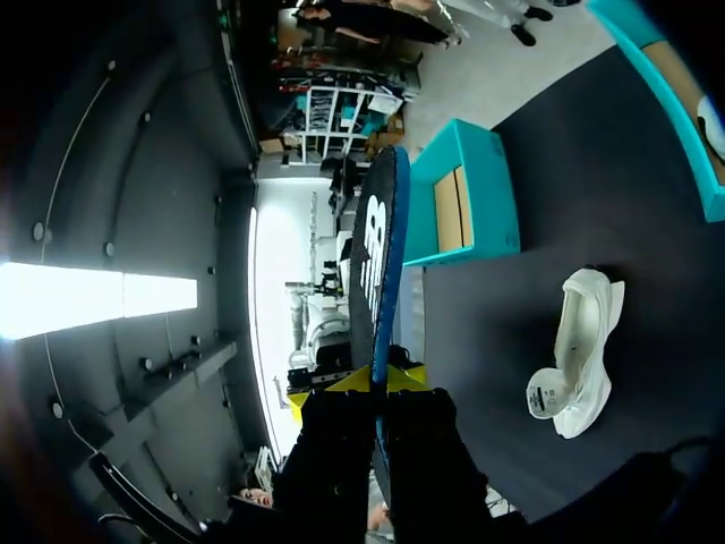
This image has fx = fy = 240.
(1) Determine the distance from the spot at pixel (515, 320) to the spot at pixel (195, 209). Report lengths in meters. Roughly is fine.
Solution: That's roughly 4.59 m.
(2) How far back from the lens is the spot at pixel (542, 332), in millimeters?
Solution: Roughly 388 mm.
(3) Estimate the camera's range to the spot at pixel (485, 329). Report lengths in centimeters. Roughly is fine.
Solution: 57 cm, roughly.
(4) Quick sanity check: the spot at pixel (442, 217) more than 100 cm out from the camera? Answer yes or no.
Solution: no
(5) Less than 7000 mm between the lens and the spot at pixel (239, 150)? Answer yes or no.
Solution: yes
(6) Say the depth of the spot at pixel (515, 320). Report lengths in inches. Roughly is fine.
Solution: Its depth is about 18 in.
